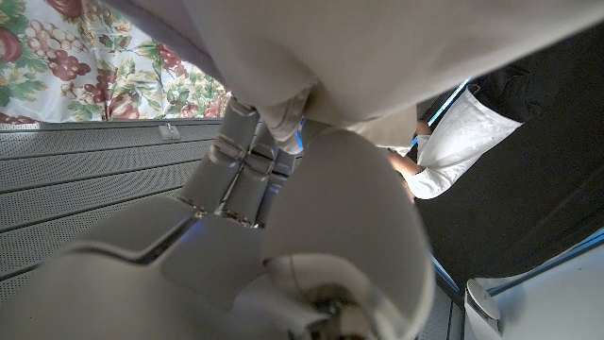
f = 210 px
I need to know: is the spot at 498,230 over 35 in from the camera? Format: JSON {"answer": true}
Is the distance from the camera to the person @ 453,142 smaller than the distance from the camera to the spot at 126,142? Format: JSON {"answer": true}
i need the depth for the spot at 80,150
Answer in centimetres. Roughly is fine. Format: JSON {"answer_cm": 121}
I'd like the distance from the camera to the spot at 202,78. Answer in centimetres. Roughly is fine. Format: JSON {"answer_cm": 65}
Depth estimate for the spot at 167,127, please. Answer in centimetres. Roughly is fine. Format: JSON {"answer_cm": 162}
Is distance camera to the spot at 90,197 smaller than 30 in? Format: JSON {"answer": false}
